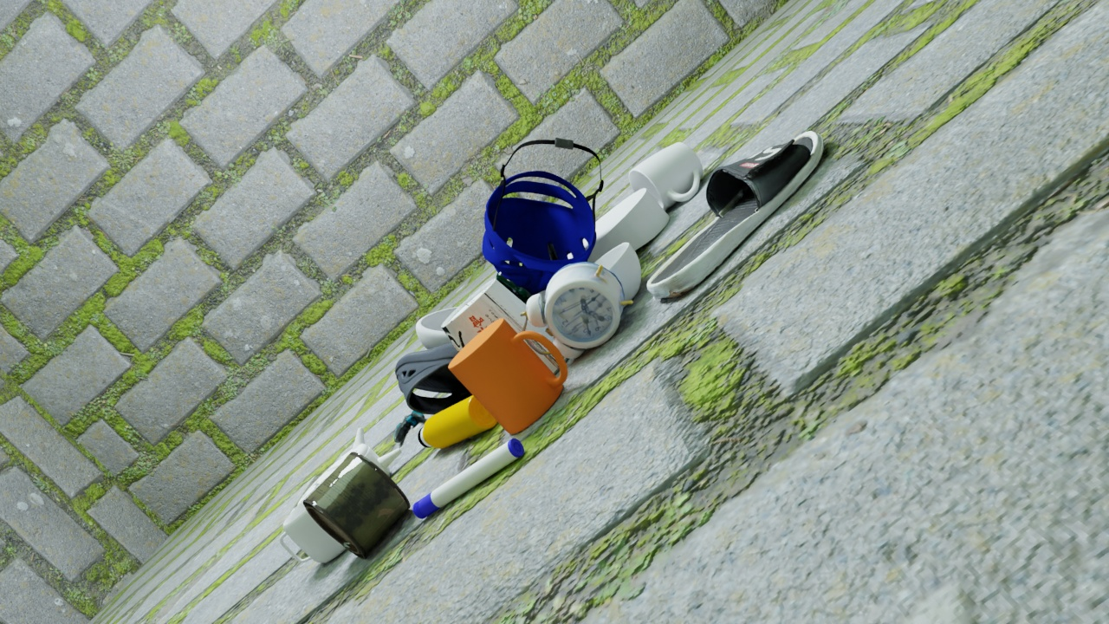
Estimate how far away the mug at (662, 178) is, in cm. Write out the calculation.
Edge pixels: (633, 190), (697, 155)
Real size ~ 11.1 cm
Size in pixels = sqrt((697 - 633)**2 + (190 - 155)**2) = 73 px
Focal length ~ 800 px
Depth = focal length * real size / size in pixels = 800 * 11.1 / 73 = 121.6 cm
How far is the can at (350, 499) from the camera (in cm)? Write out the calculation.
Edge pixels: (388, 472), (330, 536)
Real size ~ 9.3 cm
Size in pixels = sqrt((388 - 330)**2 + (536 - 472)**2) = 86 px
Depth = focal length * real size / size in pixels = 800 * 9.3 / 86 = 86.5 cm
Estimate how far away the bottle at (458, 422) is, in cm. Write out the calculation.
Edge pixels: (419, 442), (485, 408)
Real size ~ 8.9 cm
Size in pixels = sqrt((485 - 419)**2 + (442 - 408)**2) = 74 px
Depth = focal length * real size / size in pixels = 800 * 8.9 / 74 = 96.2 cm
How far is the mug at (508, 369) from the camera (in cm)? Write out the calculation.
Edge pixels: (478, 332), (550, 408)
Real size ~ 10.8 cm
Size in pixels = sqrt((550 - 478)**2 + (408 - 332)**2) = 105 px
Depth = focal length * real size / size in pixels = 800 * 10.8 / 105 = 82.3 cm
